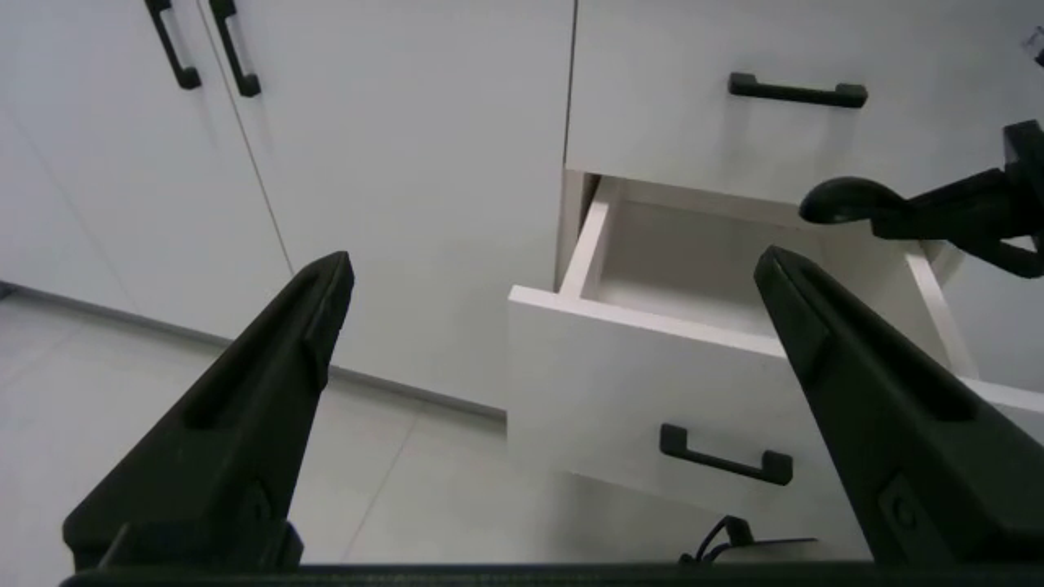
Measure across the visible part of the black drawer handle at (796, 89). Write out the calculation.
Actual size ≈ 10.4 cm
Opposite edges: (729, 82), (867, 98)
Apparent size = sqrt((867 - 729)^2 + (98 - 82)^2) = 139 px
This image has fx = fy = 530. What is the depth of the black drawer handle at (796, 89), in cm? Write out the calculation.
Depth = focal length * actual size / apparent size = 530 * 10.4 / 139 = 39.7 cm
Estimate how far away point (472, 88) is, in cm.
51.1
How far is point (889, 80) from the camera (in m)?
0.416
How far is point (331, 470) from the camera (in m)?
0.843
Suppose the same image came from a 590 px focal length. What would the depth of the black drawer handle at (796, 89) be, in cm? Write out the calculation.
Depth = focal length * actual size / apparent size = 590 * 10.4 / 139 = 44.1 cm
